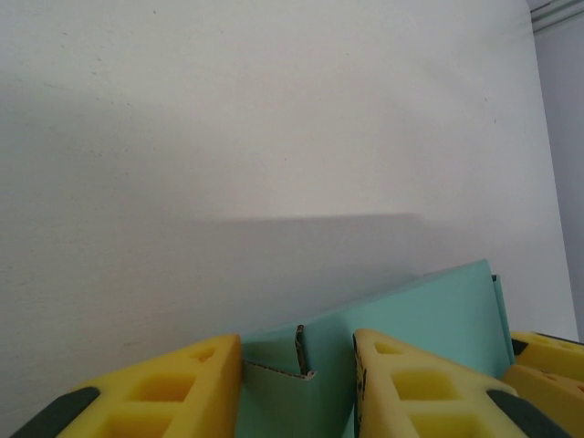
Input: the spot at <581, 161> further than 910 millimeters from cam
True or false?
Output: False.
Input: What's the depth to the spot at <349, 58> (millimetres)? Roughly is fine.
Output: 182
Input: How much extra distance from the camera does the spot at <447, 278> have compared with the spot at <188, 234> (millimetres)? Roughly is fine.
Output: 37
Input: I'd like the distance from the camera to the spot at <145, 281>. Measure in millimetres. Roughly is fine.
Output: 97
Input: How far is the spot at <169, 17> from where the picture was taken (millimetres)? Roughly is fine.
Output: 112
